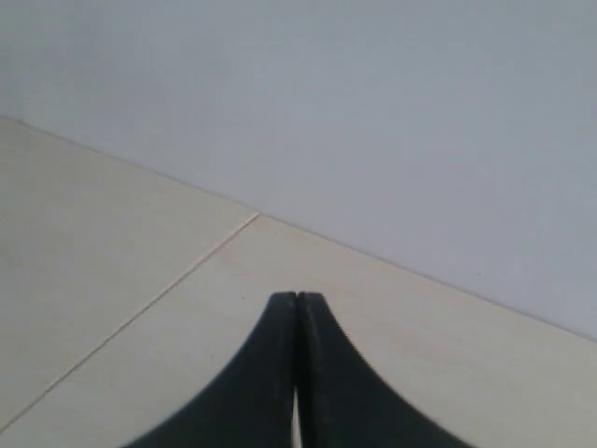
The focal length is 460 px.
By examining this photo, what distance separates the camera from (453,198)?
0.615m

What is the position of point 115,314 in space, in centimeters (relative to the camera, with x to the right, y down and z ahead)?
(-21.9, 13.4, 55.9)

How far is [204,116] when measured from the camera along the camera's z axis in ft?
2.441

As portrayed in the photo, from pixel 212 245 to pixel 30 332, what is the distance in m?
0.260

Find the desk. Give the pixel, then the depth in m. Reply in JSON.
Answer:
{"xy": [112, 279], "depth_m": 0.612}

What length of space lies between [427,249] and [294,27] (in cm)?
36.1

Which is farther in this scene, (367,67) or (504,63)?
(367,67)

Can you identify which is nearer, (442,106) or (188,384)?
(188,384)

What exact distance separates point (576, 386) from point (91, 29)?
87.1cm

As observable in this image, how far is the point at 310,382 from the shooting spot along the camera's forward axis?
0.265 ft

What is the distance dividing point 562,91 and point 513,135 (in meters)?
0.069

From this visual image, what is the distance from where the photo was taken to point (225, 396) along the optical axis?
0.071 metres

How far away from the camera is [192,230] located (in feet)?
2.399

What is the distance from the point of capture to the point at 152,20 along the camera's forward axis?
0.708 metres

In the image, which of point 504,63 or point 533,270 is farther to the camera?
point 533,270

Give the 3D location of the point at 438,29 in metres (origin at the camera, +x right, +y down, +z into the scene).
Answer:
(0.162, -0.197, 0.526)

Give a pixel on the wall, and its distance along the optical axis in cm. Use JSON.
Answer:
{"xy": [373, 112], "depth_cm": 61.2}

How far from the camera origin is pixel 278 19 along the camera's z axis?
61.2 centimetres

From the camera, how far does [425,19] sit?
0.527 metres
